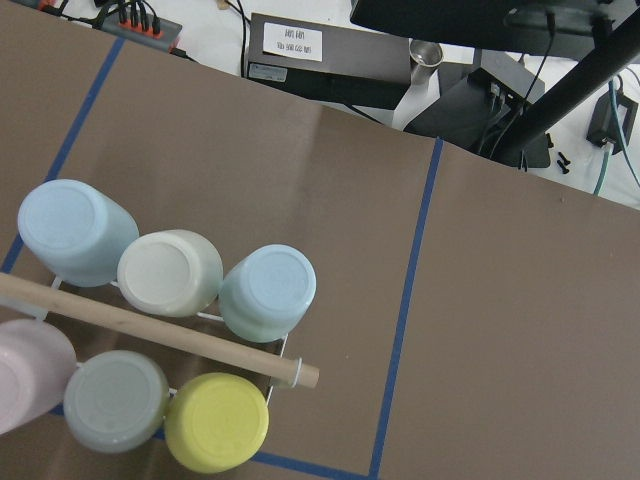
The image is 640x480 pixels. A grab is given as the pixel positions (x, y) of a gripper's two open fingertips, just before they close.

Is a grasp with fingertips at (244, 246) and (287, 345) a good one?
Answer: Yes

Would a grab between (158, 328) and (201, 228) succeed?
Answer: Yes

